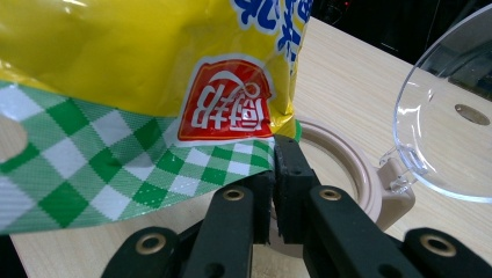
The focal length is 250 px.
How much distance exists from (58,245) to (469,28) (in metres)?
0.261

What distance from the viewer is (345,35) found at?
1.718 feet

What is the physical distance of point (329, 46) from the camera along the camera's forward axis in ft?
1.538

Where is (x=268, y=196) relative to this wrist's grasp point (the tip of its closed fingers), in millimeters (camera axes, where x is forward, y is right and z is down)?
(-33, -2, 10)

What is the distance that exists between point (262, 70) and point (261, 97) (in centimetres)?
1.1

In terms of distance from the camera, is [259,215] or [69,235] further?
[69,235]

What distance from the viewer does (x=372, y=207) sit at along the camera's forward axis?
11.6cm

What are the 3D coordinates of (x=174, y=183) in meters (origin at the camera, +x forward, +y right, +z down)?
(0.074, -0.021, 0.013)

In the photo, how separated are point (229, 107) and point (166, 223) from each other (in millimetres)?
136

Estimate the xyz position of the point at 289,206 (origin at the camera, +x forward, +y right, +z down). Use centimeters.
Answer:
(7.7, 1.4, 2.1)

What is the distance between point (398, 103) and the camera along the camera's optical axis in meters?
0.131

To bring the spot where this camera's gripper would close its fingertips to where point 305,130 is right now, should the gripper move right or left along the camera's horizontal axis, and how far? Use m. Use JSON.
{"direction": "right", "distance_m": 0.028}

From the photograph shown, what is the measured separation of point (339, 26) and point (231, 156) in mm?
2012

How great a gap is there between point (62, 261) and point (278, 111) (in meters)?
0.170

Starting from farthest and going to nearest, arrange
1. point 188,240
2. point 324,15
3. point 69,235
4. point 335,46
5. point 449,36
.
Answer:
1. point 324,15
2. point 335,46
3. point 69,235
4. point 449,36
5. point 188,240

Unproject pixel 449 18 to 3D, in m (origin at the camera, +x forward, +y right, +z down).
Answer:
(1.341, 1.098, -0.649)

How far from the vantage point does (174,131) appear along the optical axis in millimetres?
80

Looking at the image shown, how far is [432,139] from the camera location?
0.124 metres

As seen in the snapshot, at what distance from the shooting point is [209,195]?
21.2 centimetres

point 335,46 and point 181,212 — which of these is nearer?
point 181,212

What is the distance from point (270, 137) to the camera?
0.101m

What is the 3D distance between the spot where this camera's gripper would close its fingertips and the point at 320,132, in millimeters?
53

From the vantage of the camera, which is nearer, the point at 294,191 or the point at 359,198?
the point at 294,191

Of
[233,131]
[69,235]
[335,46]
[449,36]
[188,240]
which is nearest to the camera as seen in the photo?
[188,240]

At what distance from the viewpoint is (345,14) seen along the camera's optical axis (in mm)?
1736

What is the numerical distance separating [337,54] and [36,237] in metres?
0.469

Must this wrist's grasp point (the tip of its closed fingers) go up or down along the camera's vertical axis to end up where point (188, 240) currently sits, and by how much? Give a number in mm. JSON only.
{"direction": "down", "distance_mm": 18}
